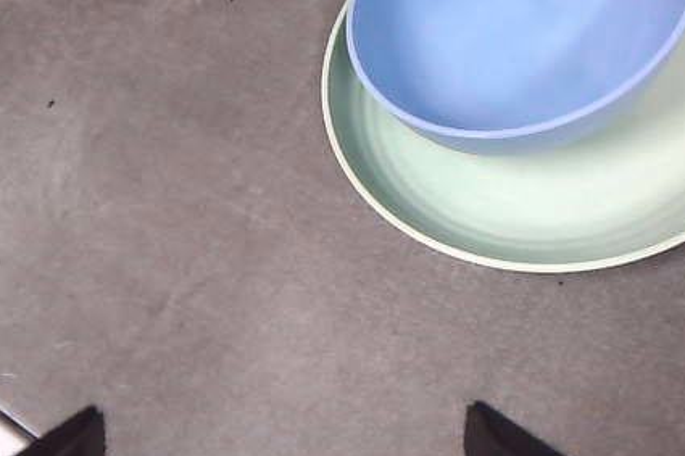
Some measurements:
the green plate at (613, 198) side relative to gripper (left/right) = right
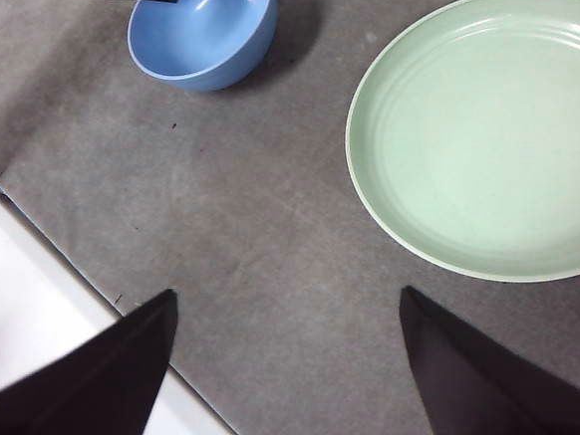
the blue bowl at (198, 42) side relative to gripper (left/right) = left
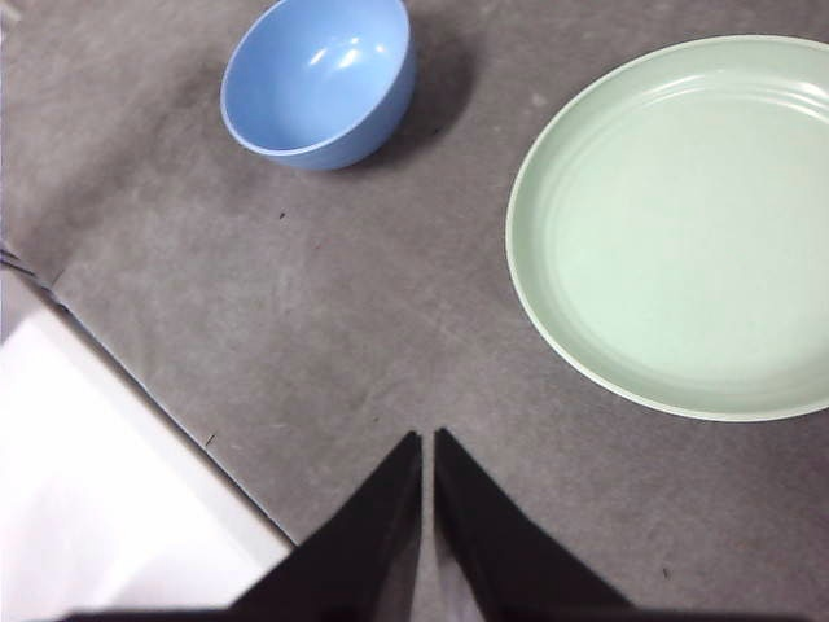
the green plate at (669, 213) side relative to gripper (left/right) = right
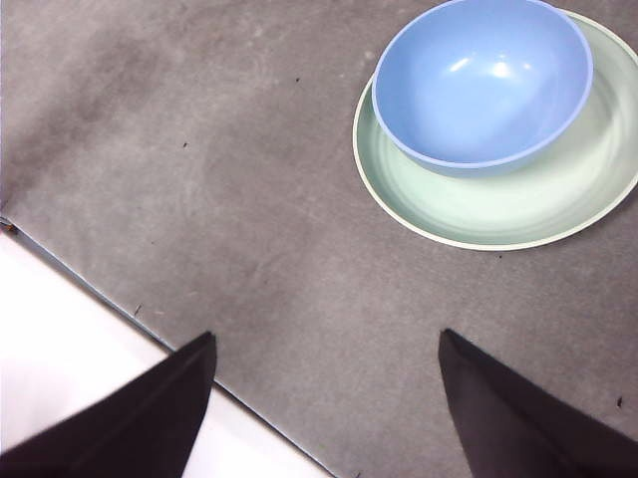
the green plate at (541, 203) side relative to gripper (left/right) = right
